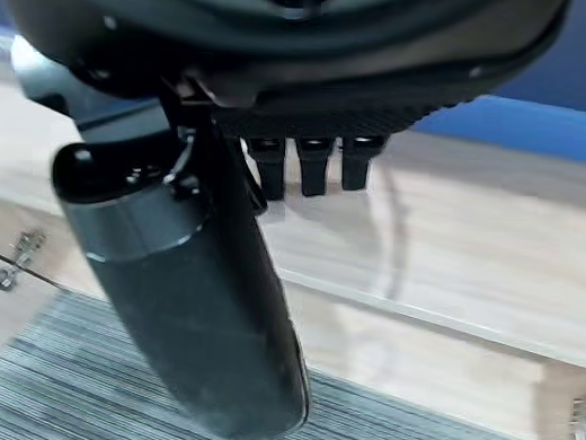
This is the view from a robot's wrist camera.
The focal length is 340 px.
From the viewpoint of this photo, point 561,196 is 8.4 in away.
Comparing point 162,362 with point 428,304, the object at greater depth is point 428,304.
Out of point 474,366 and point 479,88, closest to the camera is point 479,88.
